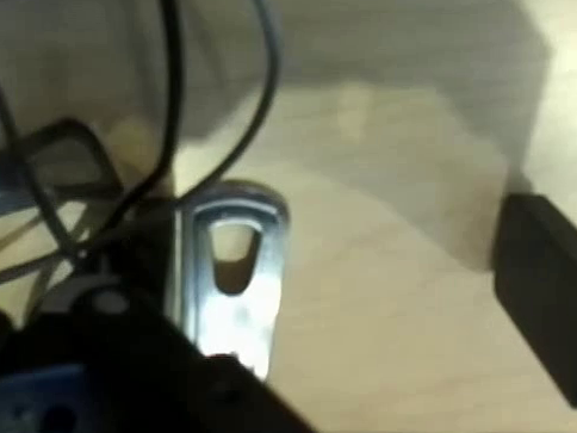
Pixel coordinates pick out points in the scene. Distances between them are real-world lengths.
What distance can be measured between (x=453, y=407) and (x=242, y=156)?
0.248 feet

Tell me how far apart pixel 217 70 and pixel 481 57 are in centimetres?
4.6

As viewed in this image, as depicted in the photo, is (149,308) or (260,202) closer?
(149,308)

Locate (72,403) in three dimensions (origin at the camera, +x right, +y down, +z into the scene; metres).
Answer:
(-0.029, 0.025, 0.115)

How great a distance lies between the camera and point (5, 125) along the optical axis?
151 millimetres

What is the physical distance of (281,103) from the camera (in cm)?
15.6

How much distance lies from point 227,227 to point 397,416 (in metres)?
0.061

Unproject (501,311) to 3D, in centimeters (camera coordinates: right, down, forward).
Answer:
(4.2, 1.9, 18.6)

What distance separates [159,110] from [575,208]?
0.081m

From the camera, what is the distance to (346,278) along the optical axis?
17.7 centimetres

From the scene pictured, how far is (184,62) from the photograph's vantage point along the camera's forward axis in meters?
0.150

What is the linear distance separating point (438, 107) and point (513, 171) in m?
0.020

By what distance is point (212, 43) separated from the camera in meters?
0.149

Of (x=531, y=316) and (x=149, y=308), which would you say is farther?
(x=531, y=316)

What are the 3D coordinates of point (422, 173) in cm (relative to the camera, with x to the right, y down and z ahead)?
(2.4, -0.8, 16.7)

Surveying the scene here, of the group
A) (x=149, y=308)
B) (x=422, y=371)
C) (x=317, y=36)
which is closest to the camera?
(x=149, y=308)

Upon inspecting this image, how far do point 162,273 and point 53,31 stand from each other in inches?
1.94

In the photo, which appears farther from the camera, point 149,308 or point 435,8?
point 435,8

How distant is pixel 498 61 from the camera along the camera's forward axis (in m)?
0.158

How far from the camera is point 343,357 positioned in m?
0.187

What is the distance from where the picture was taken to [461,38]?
155mm

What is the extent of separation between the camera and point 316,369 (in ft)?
0.615

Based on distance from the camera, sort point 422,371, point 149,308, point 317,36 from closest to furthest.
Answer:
point 149,308 → point 317,36 → point 422,371
